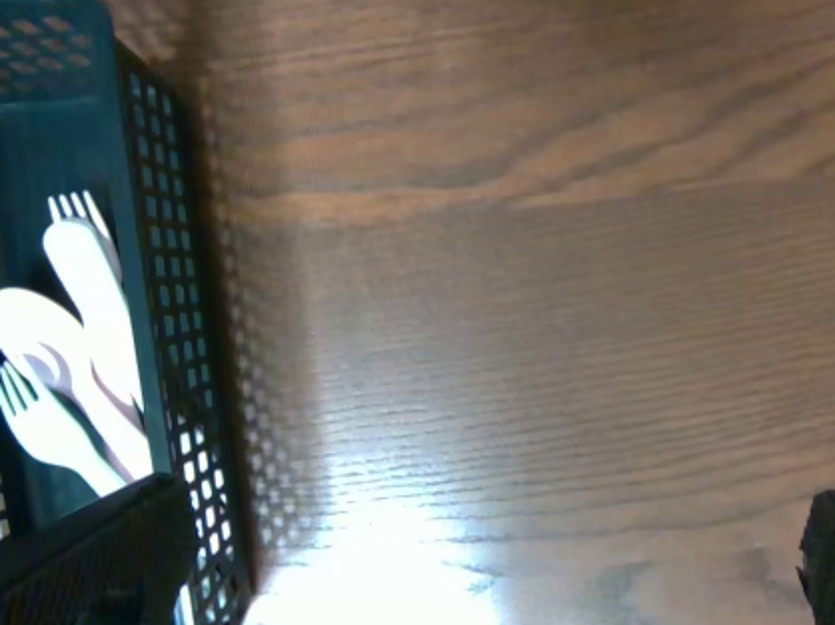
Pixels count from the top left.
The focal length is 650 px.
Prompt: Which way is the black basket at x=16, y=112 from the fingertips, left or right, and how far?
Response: Left: 230 mm

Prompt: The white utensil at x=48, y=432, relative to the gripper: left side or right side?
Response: Left

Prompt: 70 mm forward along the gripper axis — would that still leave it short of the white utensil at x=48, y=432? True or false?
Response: True

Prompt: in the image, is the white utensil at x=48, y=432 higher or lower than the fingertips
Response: Higher

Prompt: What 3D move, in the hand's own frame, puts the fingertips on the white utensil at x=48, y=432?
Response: Left: 200 mm, down: 103 mm, forward: 163 mm

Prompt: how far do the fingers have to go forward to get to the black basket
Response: About 242 mm

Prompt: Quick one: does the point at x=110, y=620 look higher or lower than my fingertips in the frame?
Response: Lower

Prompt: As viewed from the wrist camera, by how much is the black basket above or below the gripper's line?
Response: Up: 24 mm

